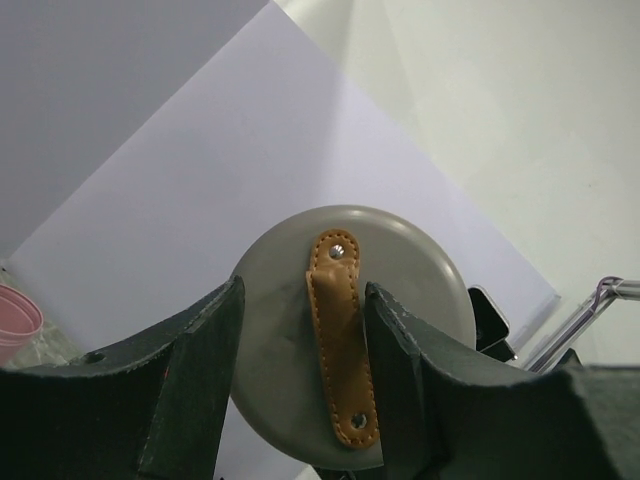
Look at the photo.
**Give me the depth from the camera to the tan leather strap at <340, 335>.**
14.0 centimeters

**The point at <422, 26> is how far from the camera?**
98.9 centimeters

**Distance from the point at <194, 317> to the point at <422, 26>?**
109.5 centimeters

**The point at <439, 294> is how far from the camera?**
15.2 centimeters

